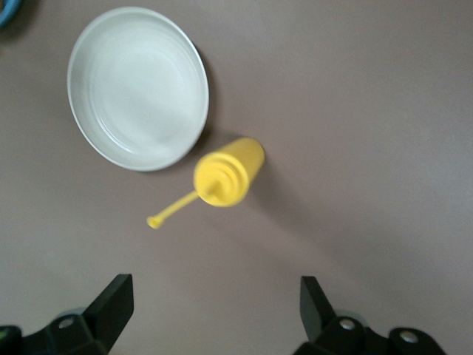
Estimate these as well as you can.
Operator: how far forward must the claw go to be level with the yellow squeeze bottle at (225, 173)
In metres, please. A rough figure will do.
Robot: 0.08 metres
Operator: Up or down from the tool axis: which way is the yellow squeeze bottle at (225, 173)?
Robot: Up
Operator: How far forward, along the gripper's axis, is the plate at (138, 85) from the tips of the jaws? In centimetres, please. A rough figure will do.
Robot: 24 centimetres
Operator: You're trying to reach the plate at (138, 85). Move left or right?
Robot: Left
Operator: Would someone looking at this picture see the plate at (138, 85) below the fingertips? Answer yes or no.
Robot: No
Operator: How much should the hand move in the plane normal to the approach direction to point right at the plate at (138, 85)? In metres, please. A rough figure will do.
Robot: 0.12 metres to the left and 0.16 metres up
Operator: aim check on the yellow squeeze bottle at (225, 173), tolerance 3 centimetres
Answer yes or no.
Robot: No
